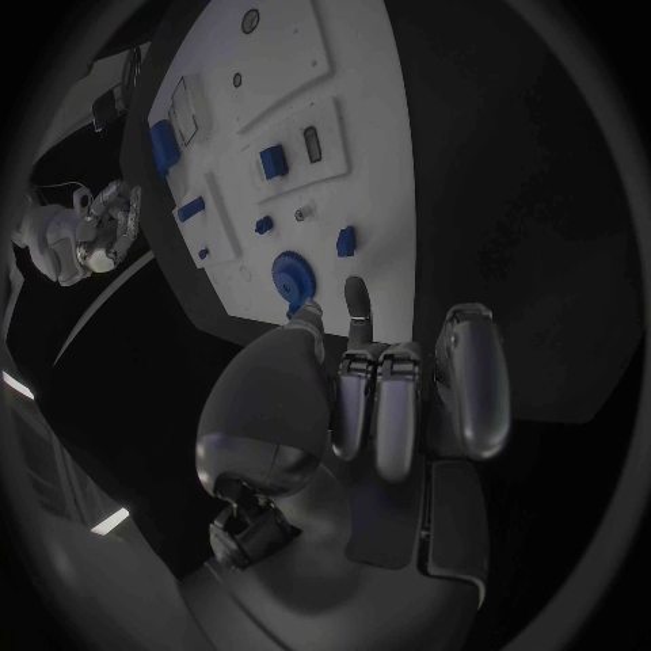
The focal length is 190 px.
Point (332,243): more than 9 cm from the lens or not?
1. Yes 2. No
1
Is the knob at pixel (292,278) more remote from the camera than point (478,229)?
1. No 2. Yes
2
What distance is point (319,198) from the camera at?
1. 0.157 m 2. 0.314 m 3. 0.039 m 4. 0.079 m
1
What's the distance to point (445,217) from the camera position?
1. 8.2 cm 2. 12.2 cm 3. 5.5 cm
2
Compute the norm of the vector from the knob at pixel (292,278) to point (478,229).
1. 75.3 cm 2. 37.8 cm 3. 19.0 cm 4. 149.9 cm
3
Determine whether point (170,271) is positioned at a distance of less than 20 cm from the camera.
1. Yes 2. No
2
